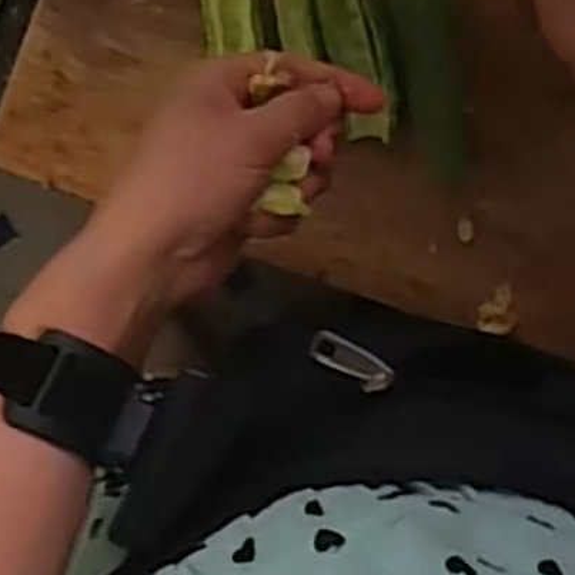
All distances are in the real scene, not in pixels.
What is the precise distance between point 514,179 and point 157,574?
30.8cm

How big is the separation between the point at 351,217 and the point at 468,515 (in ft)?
0.76

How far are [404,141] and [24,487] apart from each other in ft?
0.94

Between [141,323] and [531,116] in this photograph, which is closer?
[141,323]

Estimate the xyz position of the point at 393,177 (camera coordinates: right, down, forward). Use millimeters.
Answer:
(57, -59, 566)

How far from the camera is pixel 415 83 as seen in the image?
1.817ft

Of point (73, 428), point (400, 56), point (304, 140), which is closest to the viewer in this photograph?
point (73, 428)

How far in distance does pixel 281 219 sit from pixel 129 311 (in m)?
0.08

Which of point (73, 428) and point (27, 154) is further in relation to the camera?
point (27, 154)

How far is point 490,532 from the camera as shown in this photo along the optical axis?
367 mm

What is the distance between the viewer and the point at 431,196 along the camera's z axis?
1.871 feet

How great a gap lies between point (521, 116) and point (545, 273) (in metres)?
0.09

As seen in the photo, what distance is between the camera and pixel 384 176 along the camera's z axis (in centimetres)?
56.7

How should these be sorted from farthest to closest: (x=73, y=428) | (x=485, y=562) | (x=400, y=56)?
(x=400, y=56) → (x=73, y=428) → (x=485, y=562)

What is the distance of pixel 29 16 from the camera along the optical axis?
0.56 meters

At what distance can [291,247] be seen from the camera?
565mm

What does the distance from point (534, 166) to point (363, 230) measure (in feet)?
0.34

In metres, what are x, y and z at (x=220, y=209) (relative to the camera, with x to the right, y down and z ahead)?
(-0.025, -0.030, 0.405)

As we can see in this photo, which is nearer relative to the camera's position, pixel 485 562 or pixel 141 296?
pixel 485 562

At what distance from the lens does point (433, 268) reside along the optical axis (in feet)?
1.90

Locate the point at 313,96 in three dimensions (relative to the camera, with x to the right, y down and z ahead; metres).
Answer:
(0.011, -0.078, 0.431)

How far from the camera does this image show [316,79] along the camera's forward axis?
44.2 centimetres

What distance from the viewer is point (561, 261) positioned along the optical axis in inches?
23.12
